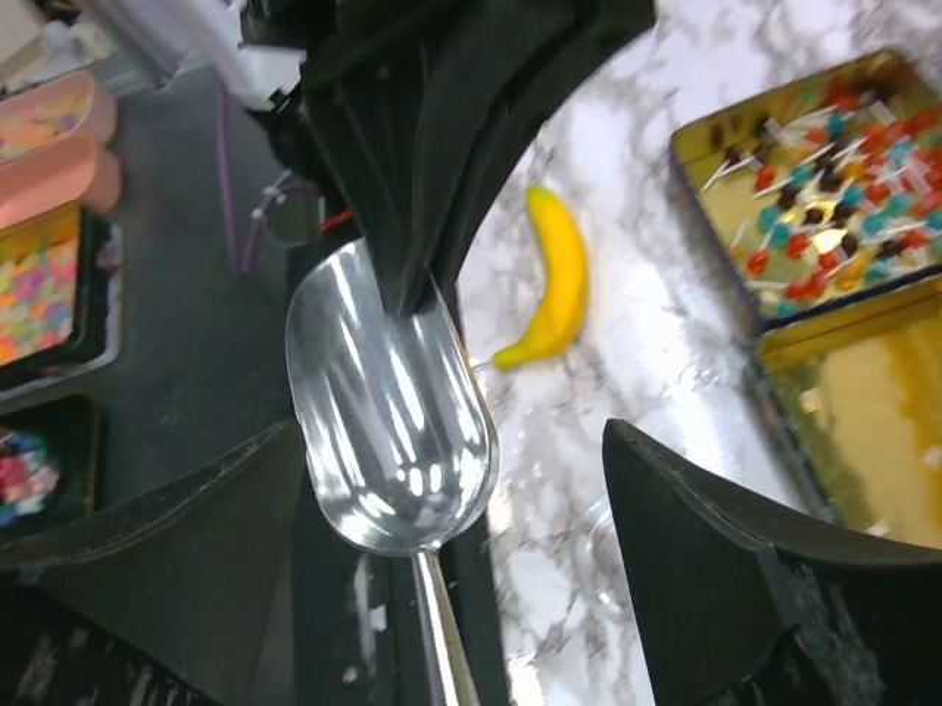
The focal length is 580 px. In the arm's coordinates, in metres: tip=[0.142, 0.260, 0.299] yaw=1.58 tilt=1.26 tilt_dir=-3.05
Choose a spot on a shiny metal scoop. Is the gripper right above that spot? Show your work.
Shiny metal scoop: pixel (390, 411)
Going straight down, the gripper lands at: (475, 452)
Offset right in the image ≈ -0.032 m
Offset up in the image ≈ 0.018 m
Image right, in the arm's axes = (cos(yaw), sin(yaw)) = (cos(1.58), sin(1.58)) = (-0.009, 1.000)
Image up, in the arm's axes = (-sin(yaw), cos(yaw)) = (-1.000, -0.009)
Move = offset right · image right + offset up · image up = -0.032 · (-0.009, 1.000) + 0.018 · (-1.000, -0.009) = (-0.018, -0.032) m
Goal = tip + move = (0.142, 0.260) + (-0.018, -0.032) = (0.124, 0.228) m
Distance to move = √((-0.018)² + (-0.032)²) = 0.037 m
Lined up (within 0.02 m)? 0.037 ≥ 0.02, so no
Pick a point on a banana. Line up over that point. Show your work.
Banana: pixel (554, 327)
Going straight down, the gripper lands at: (475, 452)
Offset right in the image ≈ 0.002 m
Offset up in the image ≈ 0.142 m
Image right, in the arm's axes = (cos(yaw), sin(yaw)) = (cos(1.58), sin(1.58)) = (-0.009, 1.000)
Image up, in the arm's axes = (-sin(yaw), cos(yaw)) = (-1.000, -0.009)
Move = offset right · image right + offset up · image up = 0.002 · (-0.009, 1.000) + 0.142 · (-1.000, -0.009) = (-0.142, 0.001) m
Goal = tip + move = (0.142, 0.260) + (-0.142, 0.001) = (0.000, 0.261) m
Distance to move = √((-0.142)² + 0.001²) = 0.142 m
Lined up already (within 0.02 m)? 0.142 ≥ 0.02, so no
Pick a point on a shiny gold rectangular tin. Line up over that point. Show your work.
Shiny gold rectangular tin: pixel (698, 146)
Going straight down, the gripper lands at: (475, 452)
Offset right in the image ≈ 0.125 m
Offset up in the image ≈ 0.280 m
Image right, in the arm's axes = (cos(yaw), sin(yaw)) = (cos(1.58), sin(1.58)) = (-0.009, 1.000)
Image up, in the arm's axes = (-sin(yaw), cos(yaw)) = (-1.000, -0.009)
Move = offset right · image right + offset up · image up = 0.125 · (-0.009, 1.000) + 0.280 · (-1.000, -0.009) = (-0.281, 0.122) m
Goal = tip + move = (0.142, 0.260) + (-0.281, 0.122) = (-0.139, 0.382) m
Distance to move = √((-0.281)² + 0.122²) = 0.306 m
Lined up already (within 0.02 m)? 0.306 ≥ 0.02, so no
